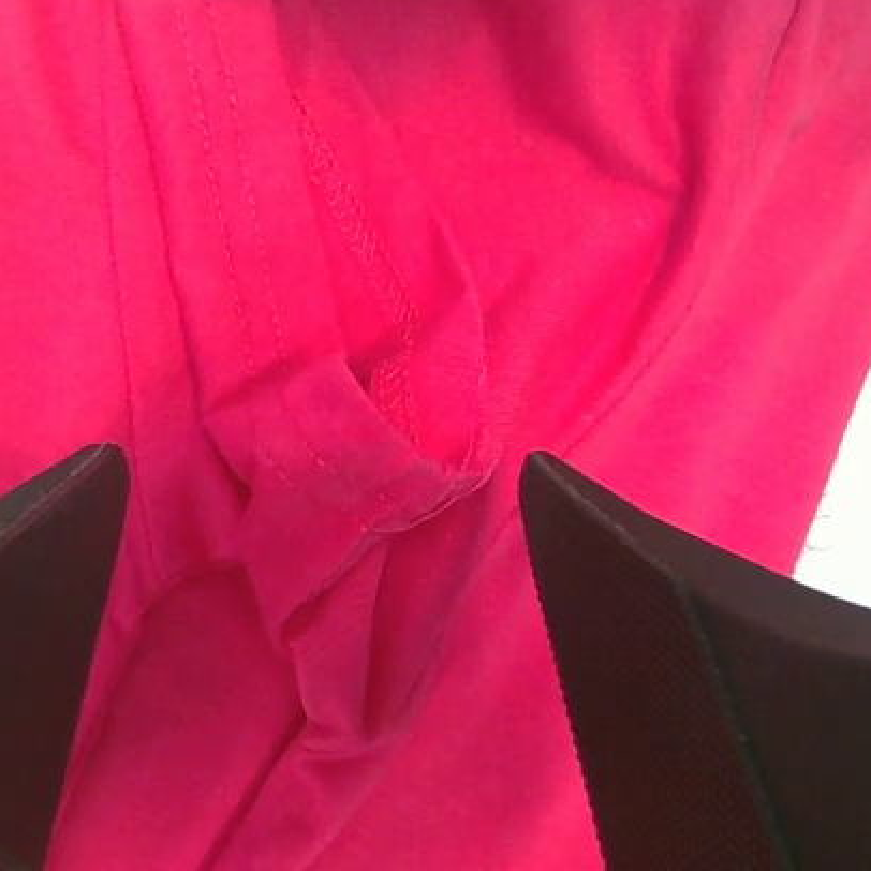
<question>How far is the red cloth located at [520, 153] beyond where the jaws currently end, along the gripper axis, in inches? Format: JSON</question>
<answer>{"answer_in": 2.8}</answer>
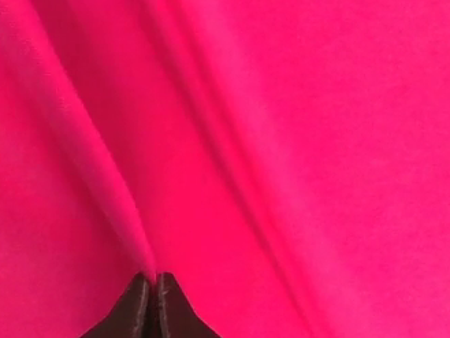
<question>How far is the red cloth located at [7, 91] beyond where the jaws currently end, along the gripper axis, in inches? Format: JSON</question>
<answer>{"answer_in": 1.6}</answer>
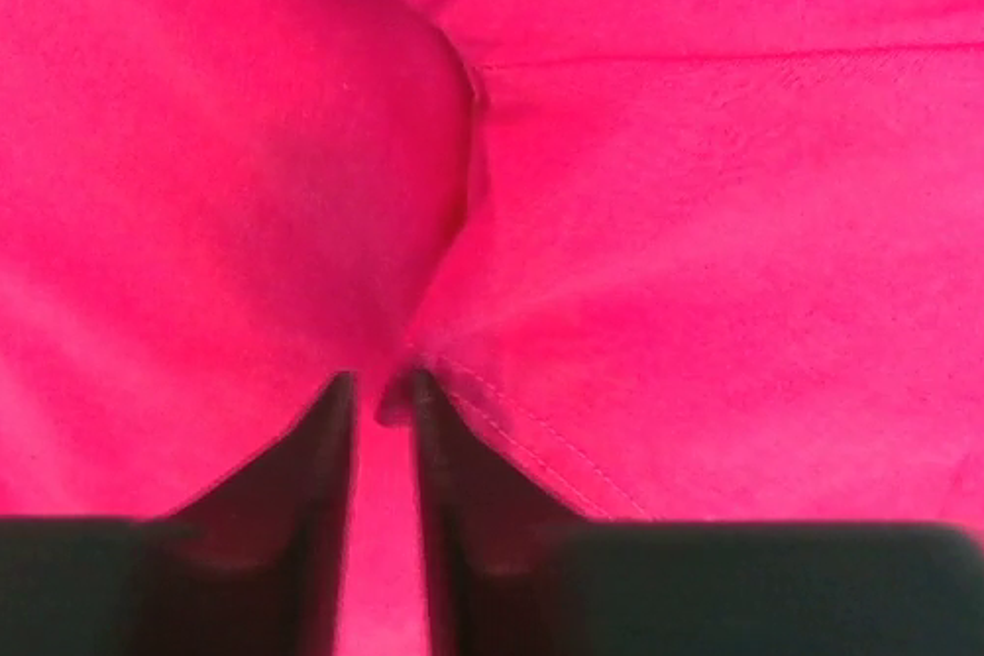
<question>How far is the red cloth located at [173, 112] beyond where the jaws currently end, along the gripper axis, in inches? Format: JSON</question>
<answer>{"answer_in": 1.3}</answer>
